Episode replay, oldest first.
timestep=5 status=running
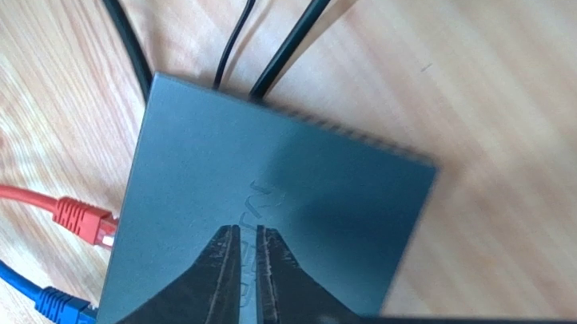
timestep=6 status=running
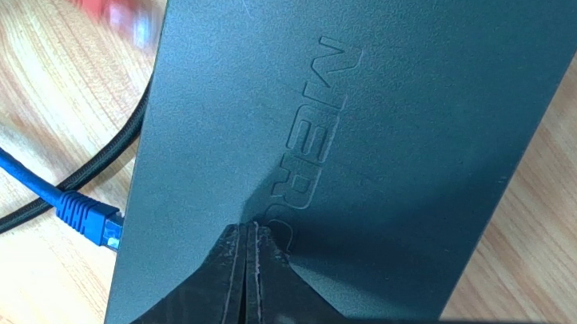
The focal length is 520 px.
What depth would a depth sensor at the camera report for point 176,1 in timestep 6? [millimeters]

about 138 mm

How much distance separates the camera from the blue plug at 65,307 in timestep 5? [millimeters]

about 216 mm

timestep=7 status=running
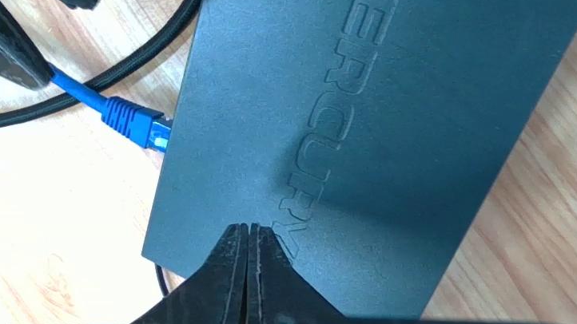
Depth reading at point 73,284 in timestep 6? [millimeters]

about 221 mm

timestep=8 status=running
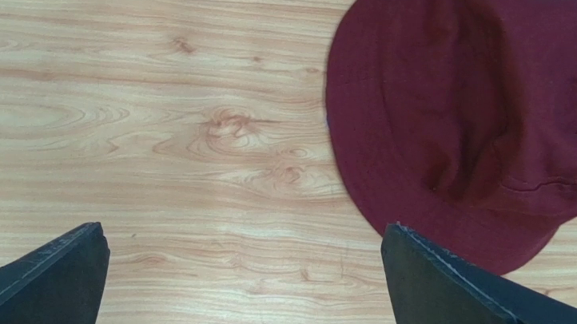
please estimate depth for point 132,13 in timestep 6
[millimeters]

about 179 mm

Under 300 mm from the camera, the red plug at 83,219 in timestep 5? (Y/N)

Y

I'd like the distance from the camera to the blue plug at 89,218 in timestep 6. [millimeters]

about 180 mm

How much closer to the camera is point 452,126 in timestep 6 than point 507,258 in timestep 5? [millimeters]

60 mm

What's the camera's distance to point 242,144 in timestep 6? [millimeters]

about 143 mm

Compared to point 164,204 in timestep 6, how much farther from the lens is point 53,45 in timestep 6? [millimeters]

about 39 mm

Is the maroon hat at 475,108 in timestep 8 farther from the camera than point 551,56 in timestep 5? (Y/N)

Y

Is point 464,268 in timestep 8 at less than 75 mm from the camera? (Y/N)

N

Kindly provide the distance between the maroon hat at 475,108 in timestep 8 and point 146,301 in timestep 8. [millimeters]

about 264 mm

